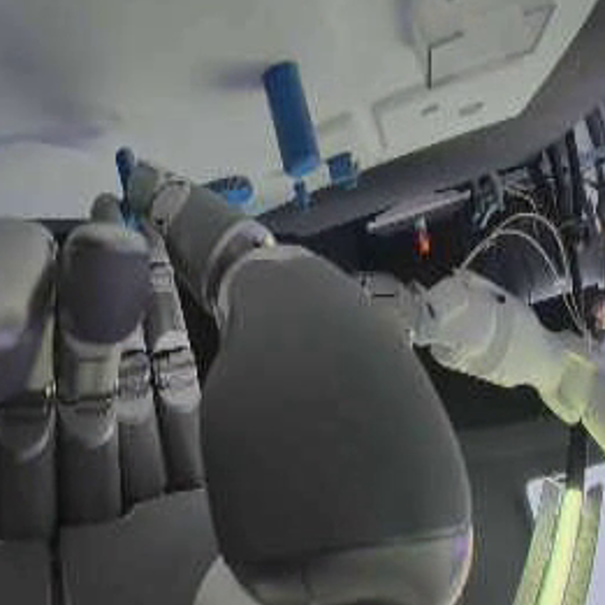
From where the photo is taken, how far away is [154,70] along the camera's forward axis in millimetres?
102

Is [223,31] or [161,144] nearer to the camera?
[223,31]

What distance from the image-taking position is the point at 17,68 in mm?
61

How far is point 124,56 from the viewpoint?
87 millimetres

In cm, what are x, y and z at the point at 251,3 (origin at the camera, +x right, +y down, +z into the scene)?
(-1.3, -8.6, 9.3)

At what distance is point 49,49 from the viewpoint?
64 millimetres

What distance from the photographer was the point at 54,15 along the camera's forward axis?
0.181 ft

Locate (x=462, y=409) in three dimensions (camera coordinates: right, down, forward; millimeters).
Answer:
(1625, 819, 2928)

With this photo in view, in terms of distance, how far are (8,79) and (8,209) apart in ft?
0.359

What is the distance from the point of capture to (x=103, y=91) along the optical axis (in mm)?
97

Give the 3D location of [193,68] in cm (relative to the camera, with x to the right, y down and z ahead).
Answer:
(-4.2, -8.0, 11.2)

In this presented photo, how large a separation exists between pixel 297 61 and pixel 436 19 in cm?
6.8

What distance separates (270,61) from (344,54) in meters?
0.041

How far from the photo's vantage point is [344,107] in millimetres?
199

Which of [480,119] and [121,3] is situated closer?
[121,3]

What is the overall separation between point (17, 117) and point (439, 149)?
0.423 m

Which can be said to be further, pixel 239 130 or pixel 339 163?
pixel 339 163

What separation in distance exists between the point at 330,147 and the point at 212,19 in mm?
177

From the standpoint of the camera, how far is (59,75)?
0.075 meters

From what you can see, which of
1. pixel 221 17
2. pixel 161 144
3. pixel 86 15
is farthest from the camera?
pixel 161 144

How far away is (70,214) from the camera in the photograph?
183 millimetres

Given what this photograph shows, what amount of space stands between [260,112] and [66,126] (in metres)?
0.108

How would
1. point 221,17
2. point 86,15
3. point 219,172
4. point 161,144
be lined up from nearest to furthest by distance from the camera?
point 86,15 → point 221,17 → point 161,144 → point 219,172
